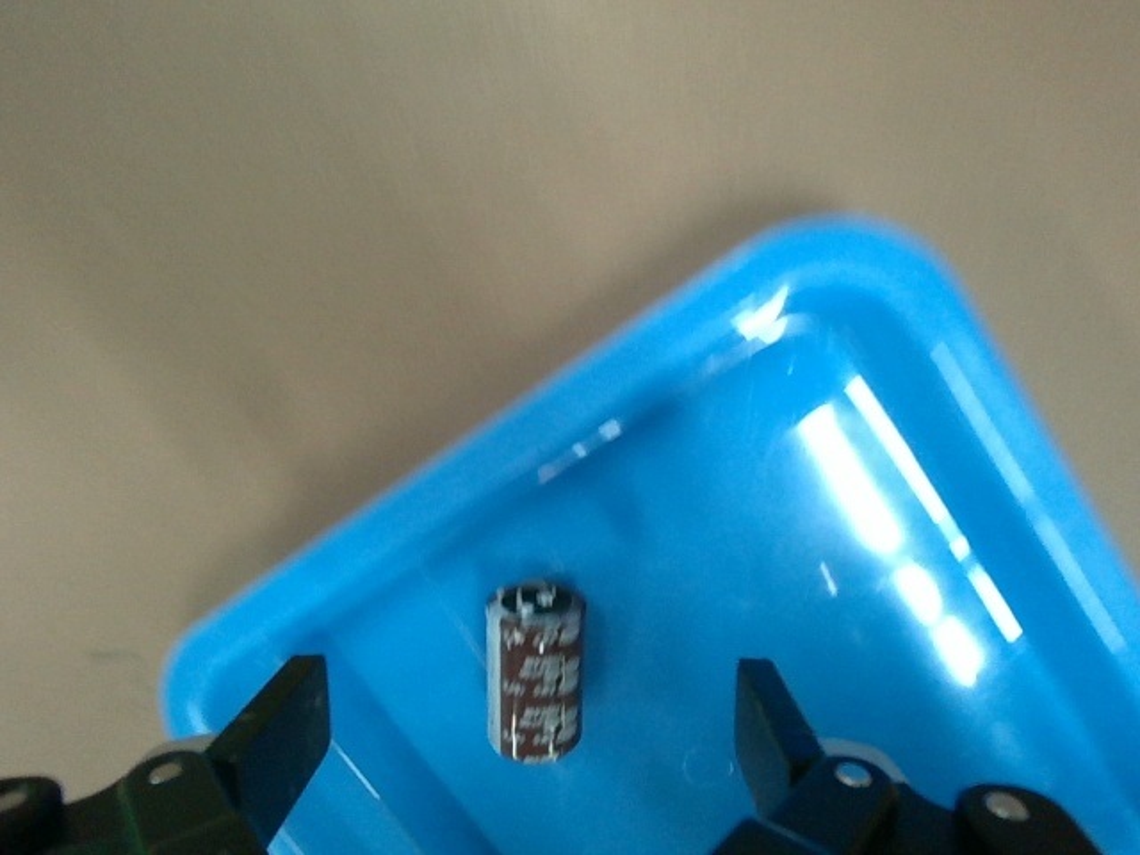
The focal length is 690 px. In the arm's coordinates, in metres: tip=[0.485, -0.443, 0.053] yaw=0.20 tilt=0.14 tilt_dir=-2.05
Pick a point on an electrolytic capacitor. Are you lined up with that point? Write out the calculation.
Electrolytic capacitor: pixel (537, 618)
Spot straight below the gripper: (549, 630)
Error right in the image ≈ -0.005 m
Error up in the image ≈ 0.003 m
Image right, in the arm's axes = (cos(yaw), sin(yaw)) = (cos(0.20), sin(0.20)) = (0.980, 0.199)
Image up, in the arm's axes = (-sin(yaw), cos(yaw)) = (-0.199, 0.980)
Move = error right × image right + error up × image up = -0.005 × (0.980, 0.199) + 0.003 × (-0.199, 0.980) = (-0.005, 0.002) m
Goal = tip + move = (0.485, -0.443) + (-0.005, 0.002) = (0.480, -0.441) m
Distance to move = √((-0.005)² + 0.002²) = 0.005 m
Lined up (within 0.02 m)? 0.005 < 0.02, so yes
